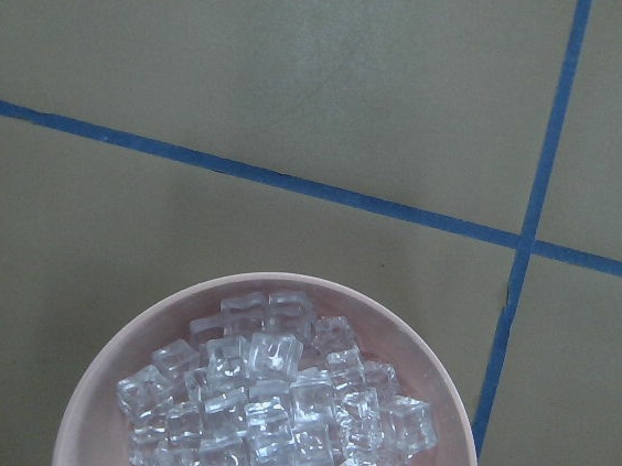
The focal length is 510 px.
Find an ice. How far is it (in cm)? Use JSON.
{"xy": [275, 353], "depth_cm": 27.8}
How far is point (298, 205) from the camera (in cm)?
34.1
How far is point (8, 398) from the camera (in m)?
0.333
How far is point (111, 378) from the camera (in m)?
0.267
